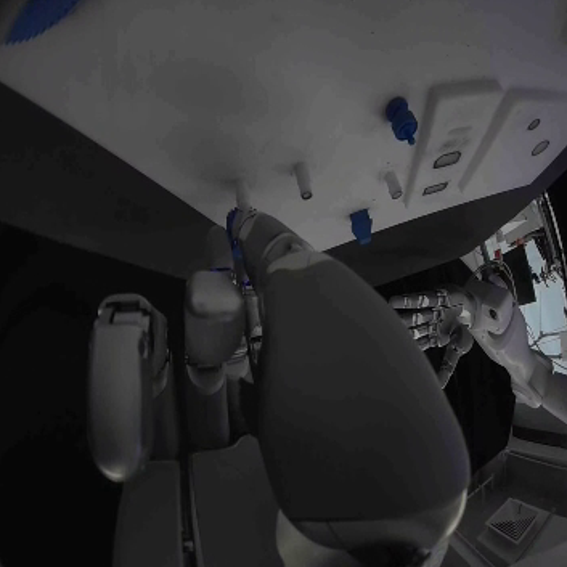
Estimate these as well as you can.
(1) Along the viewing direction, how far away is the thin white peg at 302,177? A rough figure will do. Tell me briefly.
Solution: Close to 132 mm.
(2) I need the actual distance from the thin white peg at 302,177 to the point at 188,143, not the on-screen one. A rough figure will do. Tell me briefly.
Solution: 71 mm
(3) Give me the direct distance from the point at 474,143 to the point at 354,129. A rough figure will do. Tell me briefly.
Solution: ~102 mm
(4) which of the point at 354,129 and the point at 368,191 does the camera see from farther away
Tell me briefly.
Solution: The point at 368,191 is farther.
